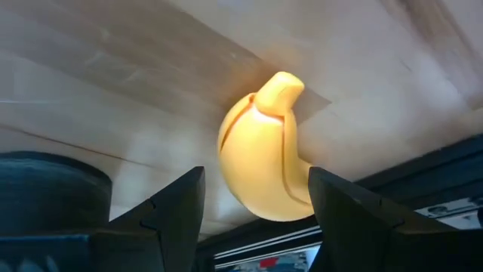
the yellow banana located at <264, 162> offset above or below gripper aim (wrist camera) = up: 0.5 inches
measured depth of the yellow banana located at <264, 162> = 3.9 inches
